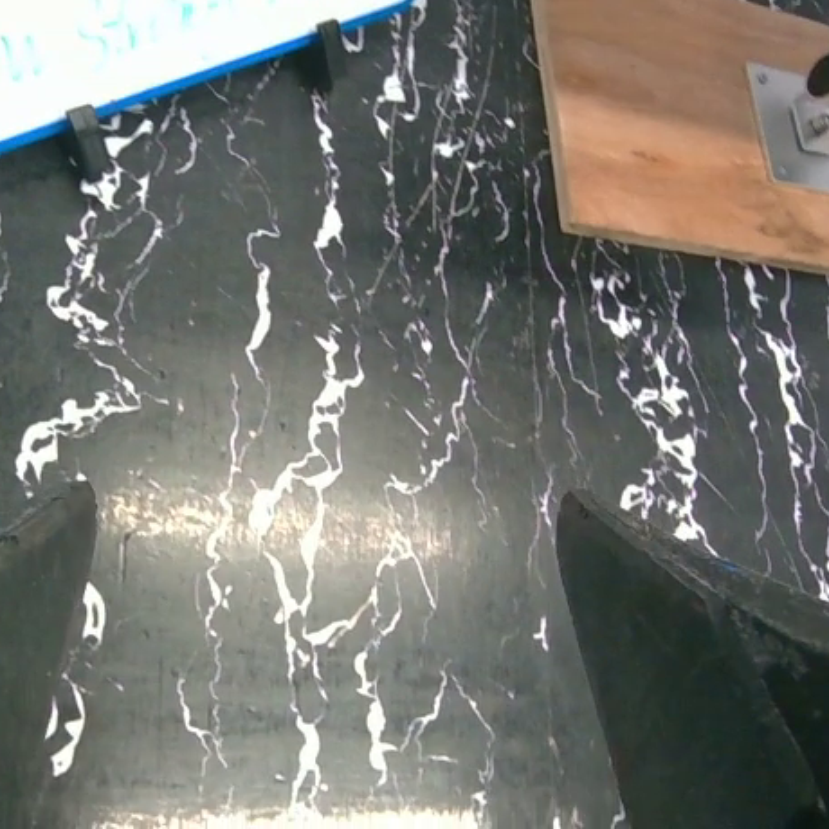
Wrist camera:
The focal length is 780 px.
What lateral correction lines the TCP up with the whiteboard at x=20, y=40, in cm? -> left by 13.7
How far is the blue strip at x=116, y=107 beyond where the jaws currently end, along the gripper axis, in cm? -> 27.8
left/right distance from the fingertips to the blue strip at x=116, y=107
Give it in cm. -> left by 10.6
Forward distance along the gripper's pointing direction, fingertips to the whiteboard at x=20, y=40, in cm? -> 26.2
